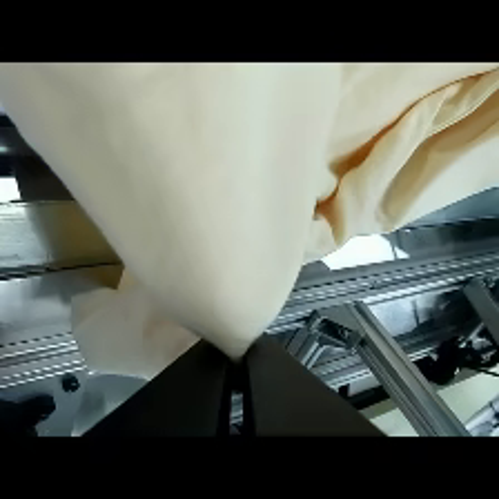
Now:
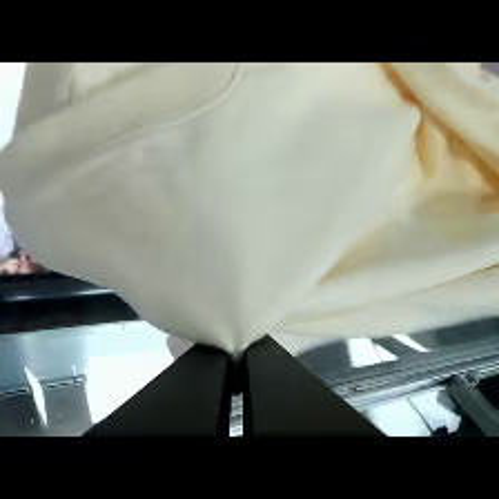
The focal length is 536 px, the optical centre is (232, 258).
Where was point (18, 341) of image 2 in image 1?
out of view
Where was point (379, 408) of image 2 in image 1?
[388, 305]
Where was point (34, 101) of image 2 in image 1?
out of view
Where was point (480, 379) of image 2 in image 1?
[493, 281]
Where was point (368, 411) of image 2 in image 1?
[376, 308]
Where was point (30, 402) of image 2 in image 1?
out of view
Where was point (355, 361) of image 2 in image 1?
[379, 257]
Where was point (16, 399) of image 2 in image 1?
out of view
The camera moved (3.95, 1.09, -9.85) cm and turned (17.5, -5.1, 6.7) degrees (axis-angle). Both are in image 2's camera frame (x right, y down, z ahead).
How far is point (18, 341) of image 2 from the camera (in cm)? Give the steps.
Same point in image 1: out of view, so can't triangulate
Estimated depth ≈ 30.0 cm
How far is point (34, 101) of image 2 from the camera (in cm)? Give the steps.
Same point in image 1: out of view, so can't triangulate
Estimated depth ≈ 24.2 cm
